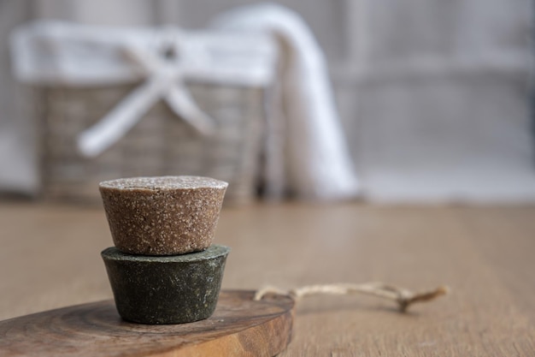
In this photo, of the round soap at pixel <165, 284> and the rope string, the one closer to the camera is the round soap.
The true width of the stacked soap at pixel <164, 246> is 58 mm.
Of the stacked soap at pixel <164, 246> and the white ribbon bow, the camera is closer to the stacked soap.
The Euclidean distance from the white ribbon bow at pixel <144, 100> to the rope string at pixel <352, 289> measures 476 mm.
